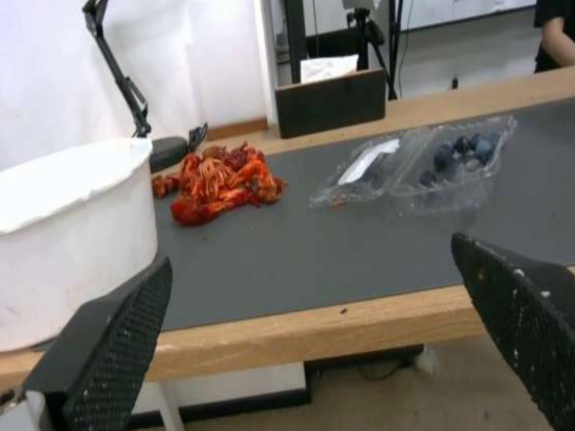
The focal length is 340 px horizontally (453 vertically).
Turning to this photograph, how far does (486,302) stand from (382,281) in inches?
7.17

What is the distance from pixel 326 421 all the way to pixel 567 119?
895 millimetres

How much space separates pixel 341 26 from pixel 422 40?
71.8 cm

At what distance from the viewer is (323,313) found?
10.31 inches

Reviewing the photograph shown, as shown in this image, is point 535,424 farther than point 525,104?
Yes

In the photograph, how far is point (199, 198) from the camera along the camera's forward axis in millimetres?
461

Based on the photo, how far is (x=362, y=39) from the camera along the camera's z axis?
6.228ft

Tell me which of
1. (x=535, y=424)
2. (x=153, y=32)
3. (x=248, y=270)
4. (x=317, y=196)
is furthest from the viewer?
(x=535, y=424)

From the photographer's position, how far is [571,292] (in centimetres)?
8.1

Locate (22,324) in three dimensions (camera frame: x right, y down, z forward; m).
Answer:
(-0.218, 0.067, 0.270)

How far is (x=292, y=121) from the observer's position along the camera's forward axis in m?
0.702

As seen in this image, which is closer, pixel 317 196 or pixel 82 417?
pixel 82 417

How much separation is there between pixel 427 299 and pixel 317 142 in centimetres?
43.4

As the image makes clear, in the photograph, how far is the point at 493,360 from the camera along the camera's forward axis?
1.173m

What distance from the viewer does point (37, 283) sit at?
261 mm

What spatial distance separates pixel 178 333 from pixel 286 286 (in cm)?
9.5

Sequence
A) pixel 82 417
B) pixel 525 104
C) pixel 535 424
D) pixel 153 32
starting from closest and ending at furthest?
pixel 82 417, pixel 525 104, pixel 153 32, pixel 535 424

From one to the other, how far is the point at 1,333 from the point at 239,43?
63.9cm

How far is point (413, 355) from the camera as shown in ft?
3.950

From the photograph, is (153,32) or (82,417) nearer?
(82,417)

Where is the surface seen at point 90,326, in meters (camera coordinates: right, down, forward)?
(-0.048, 0.020, 0.080)

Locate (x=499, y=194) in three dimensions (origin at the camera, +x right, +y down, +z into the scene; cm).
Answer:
(22.9, -1.7, 36.8)

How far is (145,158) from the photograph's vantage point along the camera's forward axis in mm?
323
